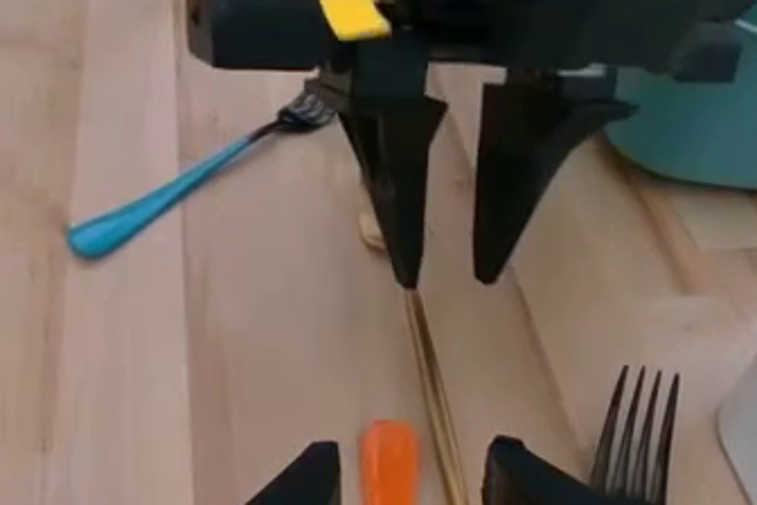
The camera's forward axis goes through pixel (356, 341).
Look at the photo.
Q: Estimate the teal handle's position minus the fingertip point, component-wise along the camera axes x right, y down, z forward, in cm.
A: (-11.3, -6.2, 18.8)
